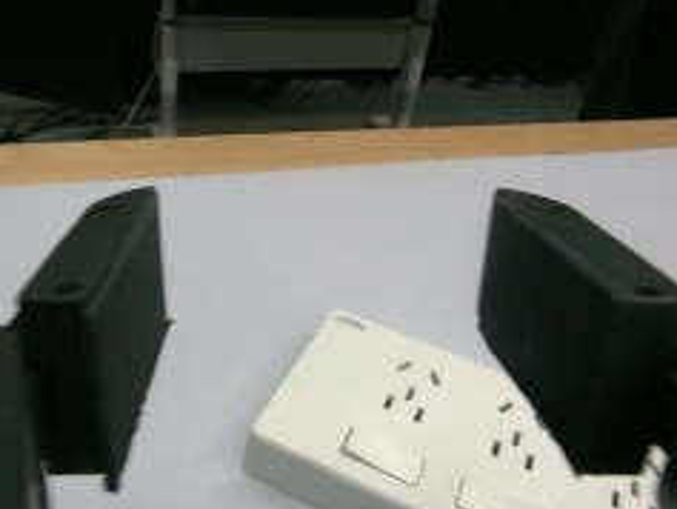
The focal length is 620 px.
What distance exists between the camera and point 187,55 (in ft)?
5.89

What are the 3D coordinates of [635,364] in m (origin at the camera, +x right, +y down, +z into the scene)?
(0.038, 0.014, 0.082)

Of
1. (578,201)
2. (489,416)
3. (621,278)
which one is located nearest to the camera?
(621,278)

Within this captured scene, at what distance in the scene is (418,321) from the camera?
0.35 m

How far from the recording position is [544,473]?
0.24 m

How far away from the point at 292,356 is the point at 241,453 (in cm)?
6.5

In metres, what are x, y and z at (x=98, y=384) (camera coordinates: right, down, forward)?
(-0.030, 0.016, 0.075)

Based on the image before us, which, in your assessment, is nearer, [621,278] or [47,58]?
[621,278]

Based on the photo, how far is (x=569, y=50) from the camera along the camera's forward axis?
2707 millimetres

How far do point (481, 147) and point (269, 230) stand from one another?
0.27 metres

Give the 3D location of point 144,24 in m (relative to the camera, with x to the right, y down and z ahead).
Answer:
(-0.612, -0.723, 1.905)

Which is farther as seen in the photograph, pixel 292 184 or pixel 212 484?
pixel 292 184

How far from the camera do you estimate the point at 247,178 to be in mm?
454

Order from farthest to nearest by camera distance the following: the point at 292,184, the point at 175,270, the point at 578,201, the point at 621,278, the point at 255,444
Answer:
the point at 578,201, the point at 292,184, the point at 175,270, the point at 255,444, the point at 621,278

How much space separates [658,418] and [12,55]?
2086 millimetres

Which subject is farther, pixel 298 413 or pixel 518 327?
pixel 298 413

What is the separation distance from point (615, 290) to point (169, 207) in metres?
0.36

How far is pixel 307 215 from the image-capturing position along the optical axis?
0.42m

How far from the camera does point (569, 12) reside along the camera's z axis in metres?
2.61

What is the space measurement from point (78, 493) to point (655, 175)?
527 mm

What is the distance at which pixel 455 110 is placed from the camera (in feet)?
8.50

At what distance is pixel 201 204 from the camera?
1.369ft

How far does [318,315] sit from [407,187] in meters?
0.18
